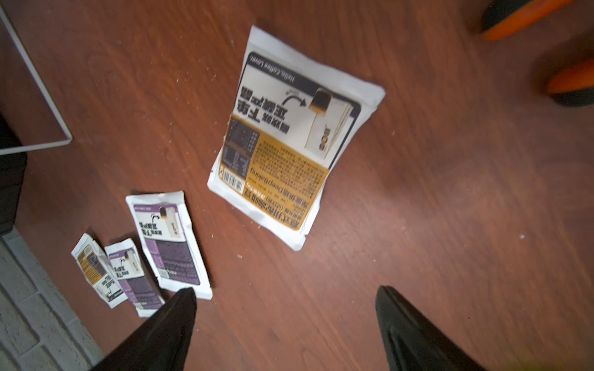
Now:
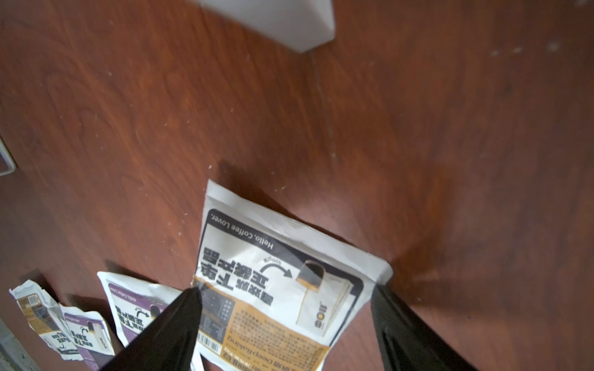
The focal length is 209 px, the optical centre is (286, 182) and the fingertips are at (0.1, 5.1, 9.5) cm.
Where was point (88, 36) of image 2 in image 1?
[107, 22]
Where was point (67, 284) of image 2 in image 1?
[109, 231]
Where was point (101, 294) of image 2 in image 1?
[131, 224]
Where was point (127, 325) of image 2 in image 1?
[147, 235]
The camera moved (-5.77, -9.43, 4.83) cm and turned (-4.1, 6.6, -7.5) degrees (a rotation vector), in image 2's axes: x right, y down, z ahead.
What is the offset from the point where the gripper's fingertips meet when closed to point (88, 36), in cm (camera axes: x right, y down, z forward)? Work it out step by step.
Same point in image 1: (107, 22)
Lens distortion: small, but non-square pixels can throw off triangulation
Estimated depth ≈ 10.6 cm
Right of the camera ≈ -10.1 cm
Down from the camera ≈ -6.9 cm
From the fingertips = (right, down, depth) − fingertips = (-10.1, -6.9, 10.6) − (0.1, 5.1, 9.5) = (-10.2, -12.0, 1.1) cm
Between the fingers? no
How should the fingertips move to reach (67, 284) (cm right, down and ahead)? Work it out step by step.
Same point in image 1: (109, 231)
Lens distortion: small
With the camera's turn undone = (109, 231) rotated by (4.1, -6.6, 7.5) degrees = (61, 193)
Shift in y = 193 − 284 = -91 px
Pixels from centre = 193 − 182 = 11 px
Depth = (focal length × move down − pixels from centre × move ahead) / shift = (209 × (-9.43) − 11 × 4.83) / (-91) = (-1970.87 − 53.13) / (-91) = -2024 / (-91) = 22.2 cm
Right of the camera ≈ -23.4 cm
Down from the camera ≈ 10.3 cm
From the fingertips = (right, down, depth) − fingertips = (-23.4, 10.3, 22.2) − (0.1, 5.1, 9.5) = (-23.5, 5.2, 12.7) cm
Between the fingers? no
